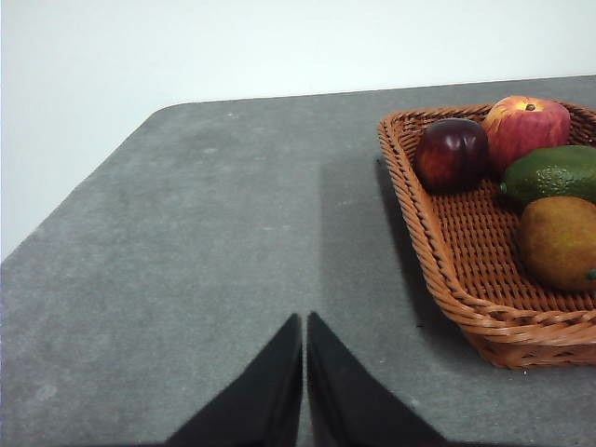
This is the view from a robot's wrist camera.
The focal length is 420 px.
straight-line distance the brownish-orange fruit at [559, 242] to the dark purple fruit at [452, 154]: 12.4 cm
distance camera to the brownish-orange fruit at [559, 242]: 25.3 cm
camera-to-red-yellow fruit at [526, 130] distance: 34.8 cm
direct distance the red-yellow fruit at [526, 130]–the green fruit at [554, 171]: 5.2 cm
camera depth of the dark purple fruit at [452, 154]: 35.2 cm
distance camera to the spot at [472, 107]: 41.6 cm
